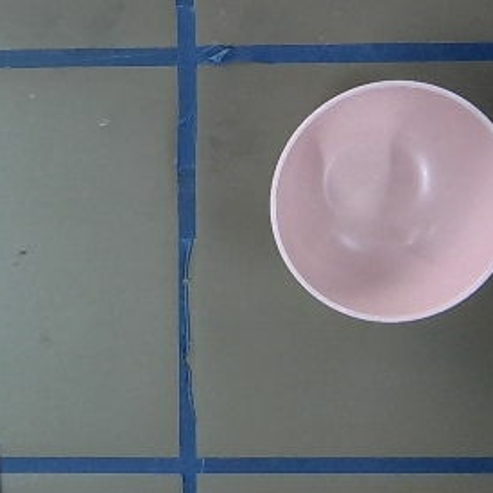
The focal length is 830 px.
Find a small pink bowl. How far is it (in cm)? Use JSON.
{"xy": [395, 176], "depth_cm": 44.8}
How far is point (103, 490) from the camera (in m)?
0.49
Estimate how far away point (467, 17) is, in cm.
43.7
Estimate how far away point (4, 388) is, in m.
0.48
